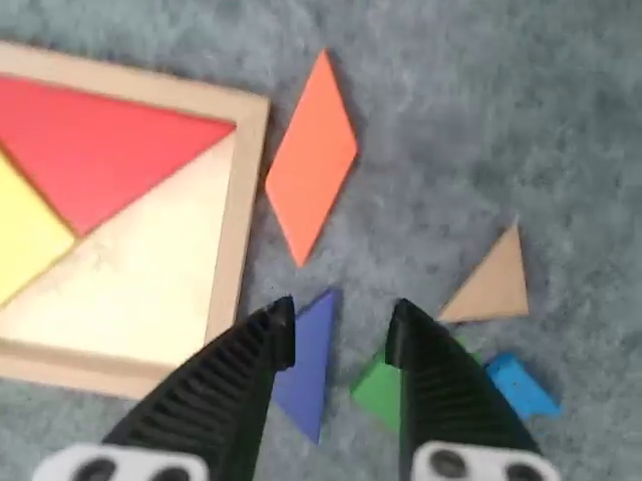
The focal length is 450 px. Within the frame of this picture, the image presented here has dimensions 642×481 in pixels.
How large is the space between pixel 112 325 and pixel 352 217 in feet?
0.340

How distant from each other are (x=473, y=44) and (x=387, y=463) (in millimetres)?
173

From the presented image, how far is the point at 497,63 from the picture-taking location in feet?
0.520

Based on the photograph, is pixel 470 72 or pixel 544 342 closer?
pixel 470 72

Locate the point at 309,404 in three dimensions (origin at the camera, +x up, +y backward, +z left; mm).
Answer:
(-68, -184, 2)

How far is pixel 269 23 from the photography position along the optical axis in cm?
15.6

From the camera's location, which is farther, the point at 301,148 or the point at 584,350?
the point at 584,350

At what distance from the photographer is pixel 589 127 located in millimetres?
164

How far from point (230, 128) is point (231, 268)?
0.165 ft

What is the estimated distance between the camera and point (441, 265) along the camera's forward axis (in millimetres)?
178

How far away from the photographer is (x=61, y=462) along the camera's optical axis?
0.071 meters

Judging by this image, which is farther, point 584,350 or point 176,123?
point 584,350

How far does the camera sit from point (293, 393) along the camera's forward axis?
0.183 metres

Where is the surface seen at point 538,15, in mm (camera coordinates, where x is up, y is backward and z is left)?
(74, -155, -75)

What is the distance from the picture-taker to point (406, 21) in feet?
0.509

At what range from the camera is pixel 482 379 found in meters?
0.094

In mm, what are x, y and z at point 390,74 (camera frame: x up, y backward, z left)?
(56, -160, -26)

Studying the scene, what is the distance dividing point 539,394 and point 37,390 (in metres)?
0.206

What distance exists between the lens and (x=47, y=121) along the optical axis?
15.3 centimetres

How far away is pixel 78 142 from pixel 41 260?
0.150ft

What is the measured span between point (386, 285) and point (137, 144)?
0.105 metres
